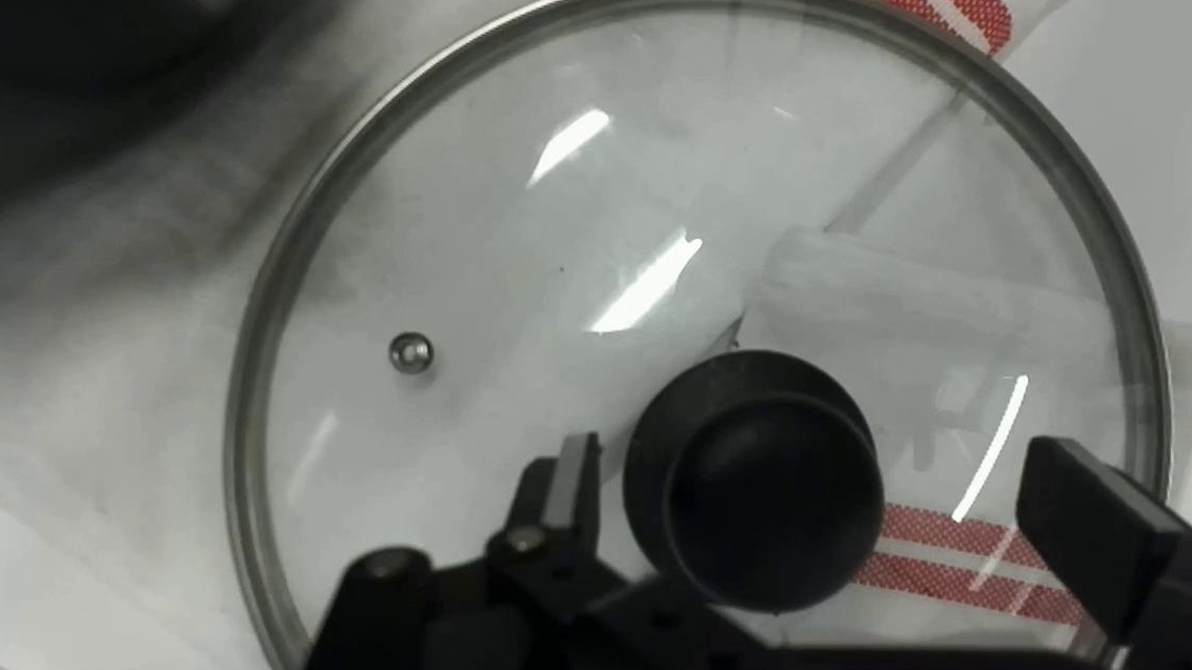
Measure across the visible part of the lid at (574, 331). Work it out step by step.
True size ≈ 24.5 cm
Edge pixels: (240, 345), (1153, 307)
Apparent size = √((1153 - 240)² + (345 - 307)²) = 914 px
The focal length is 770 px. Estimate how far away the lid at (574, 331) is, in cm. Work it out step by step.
Distance = focal length · true size / apparent size = 770 · 24.5 / 914 = 20.6 cm
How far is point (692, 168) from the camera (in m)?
0.207
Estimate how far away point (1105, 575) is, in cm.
13.3
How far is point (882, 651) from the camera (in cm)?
9.7
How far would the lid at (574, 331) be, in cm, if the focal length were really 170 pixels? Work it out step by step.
Distance = focal length · true size / apparent size = 170 · 24.5 / 914 = 4.6 cm
